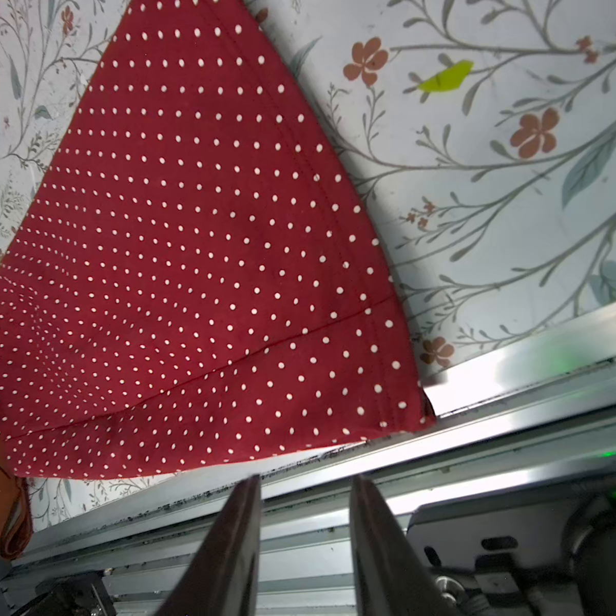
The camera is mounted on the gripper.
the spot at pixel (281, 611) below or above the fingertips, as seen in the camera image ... below
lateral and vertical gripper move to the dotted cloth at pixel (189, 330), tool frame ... 3.3 inches to the left; 1.3 inches down
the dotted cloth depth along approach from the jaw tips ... 5.5 inches
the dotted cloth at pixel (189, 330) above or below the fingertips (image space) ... above
